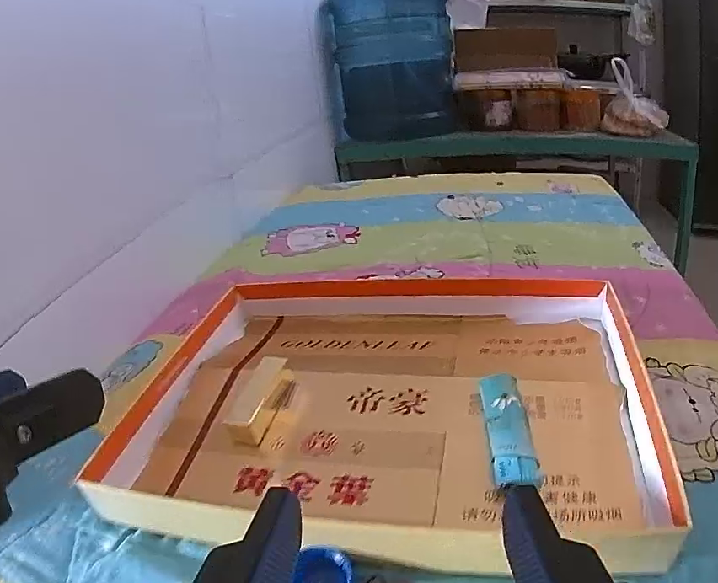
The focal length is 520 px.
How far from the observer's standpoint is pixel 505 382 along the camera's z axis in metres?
0.286

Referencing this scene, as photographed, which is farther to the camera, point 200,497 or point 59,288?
point 59,288

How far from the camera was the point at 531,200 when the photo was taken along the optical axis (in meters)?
0.652

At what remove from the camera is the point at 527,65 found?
3.603ft

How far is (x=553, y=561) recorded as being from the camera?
0.258ft

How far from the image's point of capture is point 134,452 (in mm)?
282

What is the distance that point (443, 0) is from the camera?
100.7 centimetres

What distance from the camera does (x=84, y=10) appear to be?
1.216ft

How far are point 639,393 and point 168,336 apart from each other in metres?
0.370

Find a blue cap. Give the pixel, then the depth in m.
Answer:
(322, 575), 0.197 m

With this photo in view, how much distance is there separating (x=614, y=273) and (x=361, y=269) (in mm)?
240

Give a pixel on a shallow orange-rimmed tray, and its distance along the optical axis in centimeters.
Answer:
[411, 286], 39.1 centimeters

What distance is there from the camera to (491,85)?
107.1cm

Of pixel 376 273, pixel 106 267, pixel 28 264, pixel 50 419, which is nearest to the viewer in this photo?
pixel 50 419

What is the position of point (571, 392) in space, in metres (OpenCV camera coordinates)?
(0.128, 0.059, 0.288)

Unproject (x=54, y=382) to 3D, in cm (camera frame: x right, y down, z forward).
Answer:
(-9.4, 2.4, 13.7)

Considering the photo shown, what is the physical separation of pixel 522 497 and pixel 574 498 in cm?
14.7

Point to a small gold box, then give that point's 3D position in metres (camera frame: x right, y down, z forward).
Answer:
[260, 409], at (-0.058, 0.068, 0.294)

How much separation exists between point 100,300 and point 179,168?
19.4 cm

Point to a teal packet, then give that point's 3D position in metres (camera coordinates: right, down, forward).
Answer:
(502, 429), at (0.075, 0.071, 0.256)

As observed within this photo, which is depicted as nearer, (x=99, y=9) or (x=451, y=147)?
(x=99, y=9)

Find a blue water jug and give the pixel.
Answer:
(390, 55)
